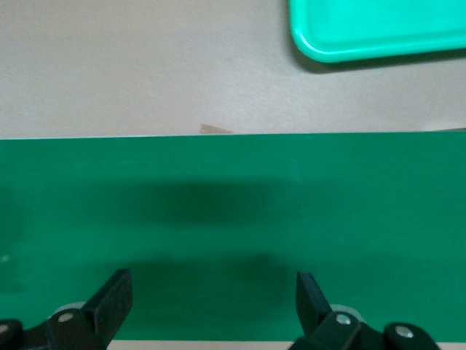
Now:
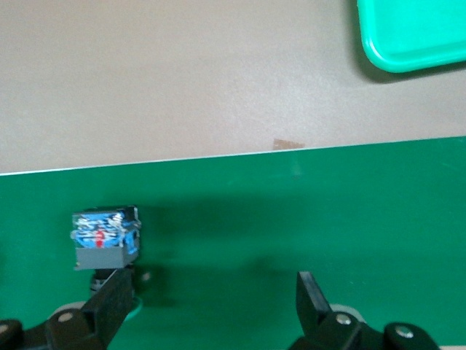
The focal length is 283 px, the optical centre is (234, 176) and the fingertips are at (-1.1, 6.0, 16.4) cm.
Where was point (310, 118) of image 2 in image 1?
[239, 104]
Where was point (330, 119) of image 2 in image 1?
[260, 107]
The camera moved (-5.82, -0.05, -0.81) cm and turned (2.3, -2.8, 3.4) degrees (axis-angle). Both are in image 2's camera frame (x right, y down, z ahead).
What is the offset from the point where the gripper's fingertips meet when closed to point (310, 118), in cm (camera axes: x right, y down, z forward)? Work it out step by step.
Match in image 1: (239, 104)
Lens distortion: small
With the camera's turn undone = (239, 104) rotated by (-2.3, 2.8, -3.4) degrees = (249, 115)
Shift in x = 249 - 310 = -61 px
Pixels from centre = 249 - 234 = 15 px
Depth = (focal length * move right - pixels from centre * move ahead) / shift = (283 * (-5.82) - 15 * (-0.81)) / (-61) = (-1647.06 - (-12.15)) / (-61) = -1634.91 / (-61) = 26.8 cm
Right of the camera = (x - centre x) * depth / focal length = (310 - 234) * 26.8 / 283 = 7.2 cm
Down from the camera = (y - centre y) * depth / focal length = (118 - 176) * 26.8 / 283 = -5.5 cm
Offset = (right, down, depth) - fingertips = (7.2, -5.5, 26.8) - (-1.1, 6.0, 16.4) = (8.3, -11.5, 10.4) cm
Is that point where the fingertips would close? no
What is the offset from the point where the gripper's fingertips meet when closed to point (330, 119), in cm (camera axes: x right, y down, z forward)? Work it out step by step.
Match in image 1: (260, 107)
Lens distortion: small
With the camera's turn undone = (260, 107) rotated by (-2.3, 2.8, -3.4) degrees = (270, 117)
Shift in x = 270 - 330 = -60 px
Pixels from centre = 270 - 234 = 36 px
Depth = (focal length * move right - pixels from centre * move ahead) / shift = (283 * (-5.82) - 36 * (-0.81)) / (-60) = (-1647.06 - (-29.16)) / (-60) = -1617.9 / (-60) = 27.0 cm
Right of the camera = (x - centre x) * depth / focal length = (330 - 234) * 27.0 / 283 = 9.2 cm
Down from the camera = (y - centre y) * depth / focal length = (119 - 176) * 27.0 / 283 = -5.4 cm
Offset = (right, down, depth) - fingertips = (9.2, -5.4, 27.0) - (-1.1, 6.0, 16.4) = (10.3, -11.4, 10.6) cm
Is that point where the fingertips would close? no
